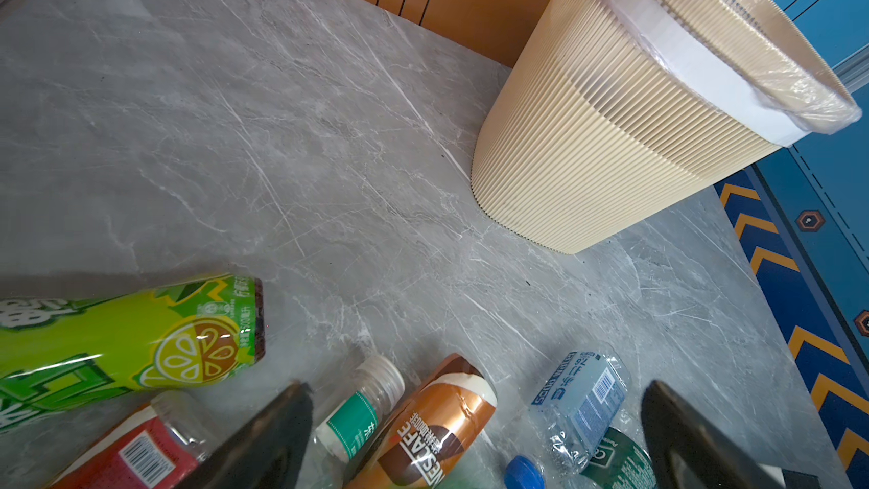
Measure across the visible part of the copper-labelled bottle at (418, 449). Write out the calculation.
Physical size ≈ 5.4 cm
Edges: (388, 425), (449, 473)
Size in pixels = √((449 − 388)² + (473 − 425)²) = 78 px
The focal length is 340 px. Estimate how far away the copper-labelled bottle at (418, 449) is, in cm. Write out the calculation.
Depth = focal length × physical size / size in pixels = 340 × 5.4 / 78 = 23.5 cm
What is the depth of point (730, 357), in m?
0.540
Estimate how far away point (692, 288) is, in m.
0.579
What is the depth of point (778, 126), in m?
0.263
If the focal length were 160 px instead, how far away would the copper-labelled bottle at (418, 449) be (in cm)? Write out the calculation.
Depth = focal length × physical size / size in pixels = 160 × 5.4 / 78 = 11.1 cm
